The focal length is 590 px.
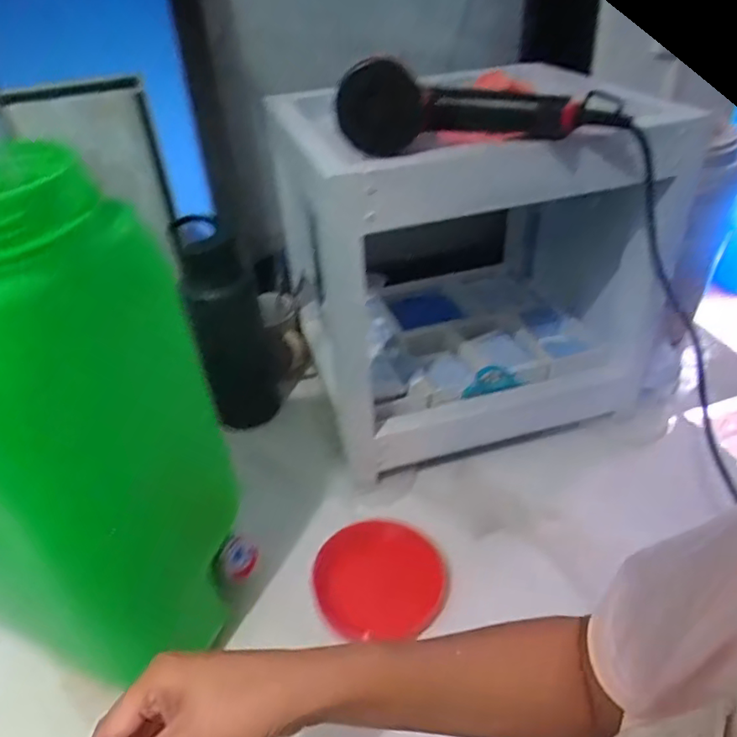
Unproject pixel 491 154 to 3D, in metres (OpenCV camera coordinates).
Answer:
(0.101, -0.176, 0.483)

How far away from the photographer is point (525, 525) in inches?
24.16

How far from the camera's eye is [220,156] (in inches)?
29.86

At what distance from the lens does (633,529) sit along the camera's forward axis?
1.995ft

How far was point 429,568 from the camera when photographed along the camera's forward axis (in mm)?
570

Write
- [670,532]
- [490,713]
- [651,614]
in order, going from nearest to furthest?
1. [651,614]
2. [490,713]
3. [670,532]

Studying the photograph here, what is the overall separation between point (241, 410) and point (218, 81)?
39.9cm

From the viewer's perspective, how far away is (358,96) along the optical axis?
1.505 ft

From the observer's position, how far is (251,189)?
0.752m

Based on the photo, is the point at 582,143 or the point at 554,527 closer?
the point at 582,143

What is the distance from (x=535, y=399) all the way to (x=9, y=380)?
0.497 metres

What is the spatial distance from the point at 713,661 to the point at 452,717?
0.166 metres

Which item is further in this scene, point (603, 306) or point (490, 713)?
point (603, 306)

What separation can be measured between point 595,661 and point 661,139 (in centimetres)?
40.9

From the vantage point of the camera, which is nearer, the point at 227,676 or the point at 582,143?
the point at 227,676

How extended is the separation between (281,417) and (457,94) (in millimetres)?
424

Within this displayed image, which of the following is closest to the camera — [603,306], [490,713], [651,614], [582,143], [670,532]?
[651,614]

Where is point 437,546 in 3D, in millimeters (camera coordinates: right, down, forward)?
(69, 177, 587)

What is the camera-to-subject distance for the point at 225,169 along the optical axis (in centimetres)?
77.0

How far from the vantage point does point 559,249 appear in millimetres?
819

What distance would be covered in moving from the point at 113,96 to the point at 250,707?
623mm

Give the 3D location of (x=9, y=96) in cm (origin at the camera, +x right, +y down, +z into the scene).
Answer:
(-38.2, -28.9, 62.7)

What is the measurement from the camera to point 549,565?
1.906ft
